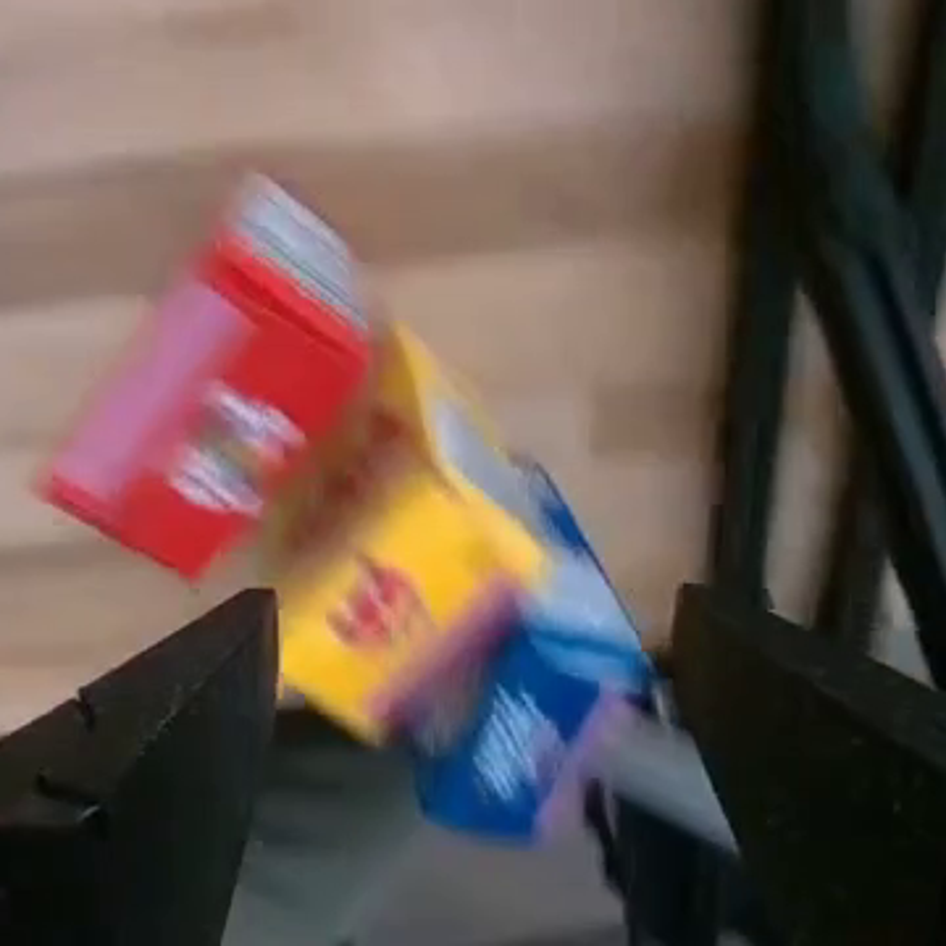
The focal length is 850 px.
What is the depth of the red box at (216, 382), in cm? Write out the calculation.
True size ~ 4.3 cm
Edge pixels: (143, 328), (308, 450)
Size in pixels = sqrt((308 - 143)**2 + (450 - 328)**2) = 205 px
Depth = focal length * true size / size in pixels = 850 * 4.3 / 205 = 17.8 cm
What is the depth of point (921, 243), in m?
0.28
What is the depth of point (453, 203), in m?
0.28
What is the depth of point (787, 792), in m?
0.08
